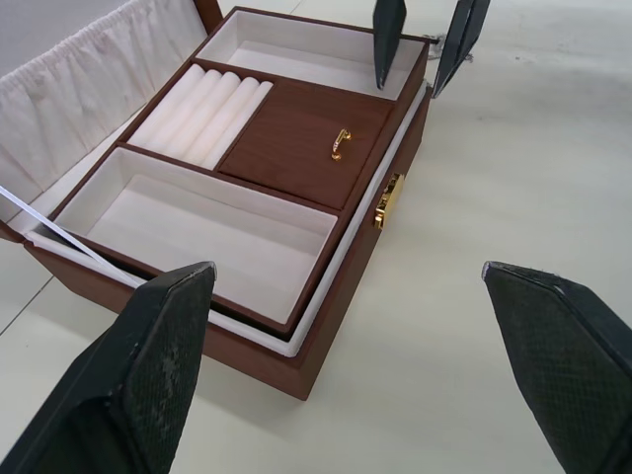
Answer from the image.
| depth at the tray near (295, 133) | 0.25 m |
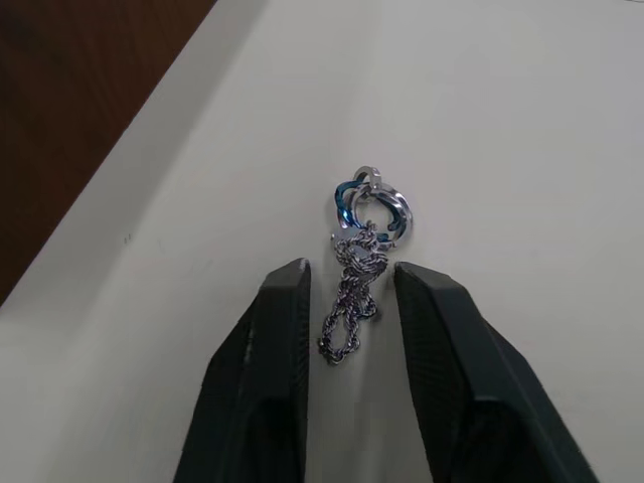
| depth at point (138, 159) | 0.12 m |
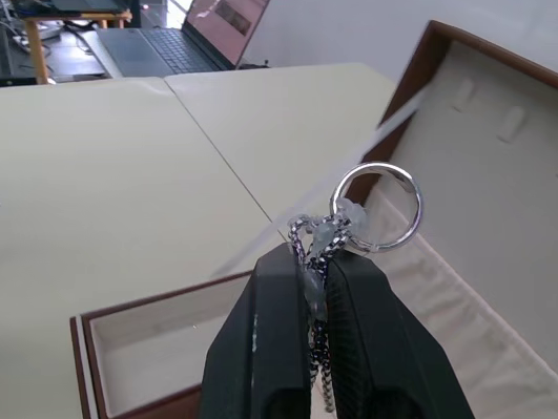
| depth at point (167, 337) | 0.26 m |
